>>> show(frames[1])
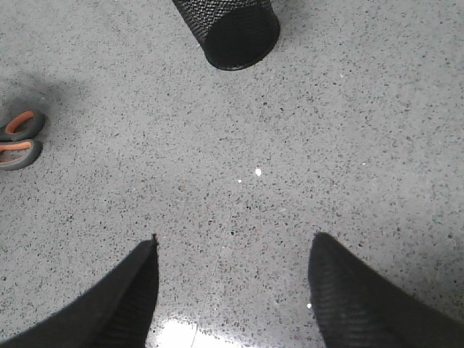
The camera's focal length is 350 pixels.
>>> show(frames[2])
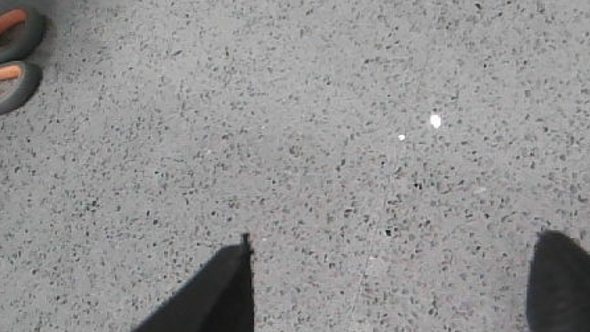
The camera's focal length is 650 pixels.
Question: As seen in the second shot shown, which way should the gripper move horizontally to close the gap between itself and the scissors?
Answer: left

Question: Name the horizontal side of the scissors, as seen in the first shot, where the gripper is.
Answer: right

